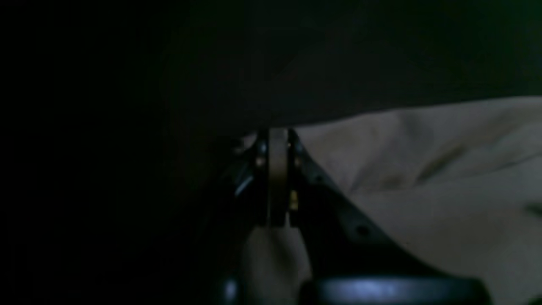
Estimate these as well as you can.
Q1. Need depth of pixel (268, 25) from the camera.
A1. 190 millimeters

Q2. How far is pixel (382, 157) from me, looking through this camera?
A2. 191 millimeters

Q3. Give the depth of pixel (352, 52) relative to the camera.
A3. 192 millimeters

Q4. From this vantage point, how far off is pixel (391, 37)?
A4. 196 millimeters

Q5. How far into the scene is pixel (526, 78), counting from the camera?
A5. 205 millimeters

